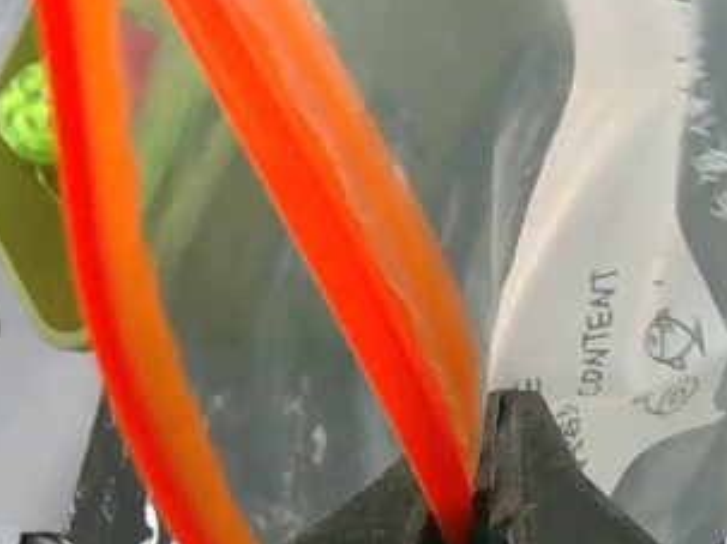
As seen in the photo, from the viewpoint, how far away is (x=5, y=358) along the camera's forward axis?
2.841 feet

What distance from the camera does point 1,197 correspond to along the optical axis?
2.276ft

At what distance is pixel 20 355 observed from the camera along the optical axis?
2.863ft

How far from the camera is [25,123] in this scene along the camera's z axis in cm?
68.3

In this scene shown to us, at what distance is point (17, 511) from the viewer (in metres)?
0.890
